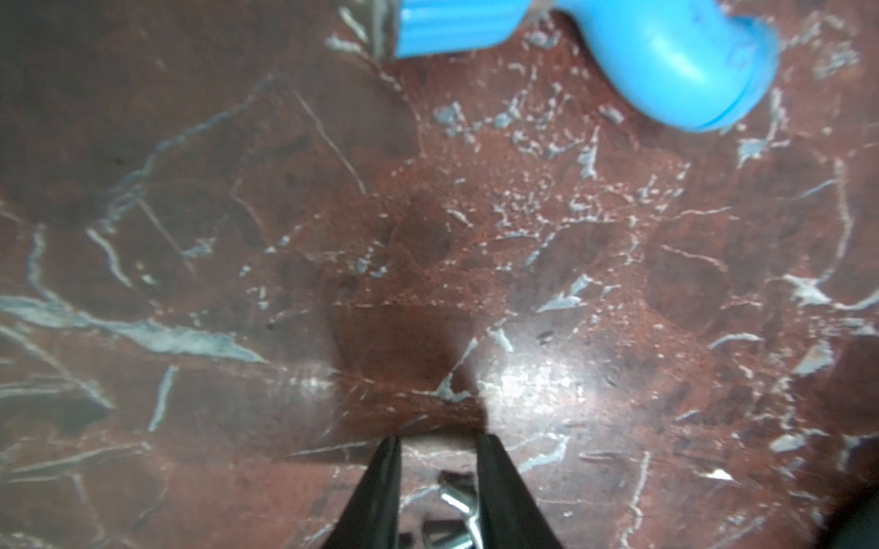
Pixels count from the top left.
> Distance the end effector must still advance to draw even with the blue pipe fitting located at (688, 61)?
0.006 m.
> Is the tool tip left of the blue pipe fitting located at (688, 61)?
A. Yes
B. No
A.
